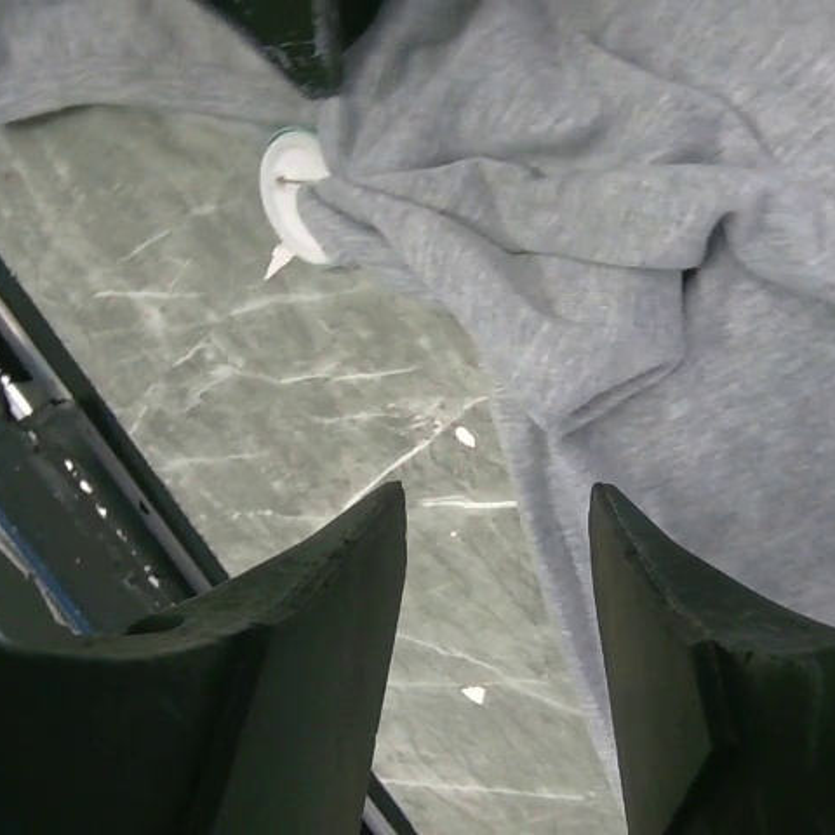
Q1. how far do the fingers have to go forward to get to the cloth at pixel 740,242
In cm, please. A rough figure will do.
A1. Something like 5 centimetres.

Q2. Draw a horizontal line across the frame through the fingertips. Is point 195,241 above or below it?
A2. Point 195,241 appears above the fingertips in the frame.

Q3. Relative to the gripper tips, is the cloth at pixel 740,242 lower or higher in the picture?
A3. In the picture, the cloth at pixel 740,242 appears higher than the gripper tips.

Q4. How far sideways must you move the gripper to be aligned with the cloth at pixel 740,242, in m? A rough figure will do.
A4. 0.06 metres right to line up with the cloth at pixel 740,242.

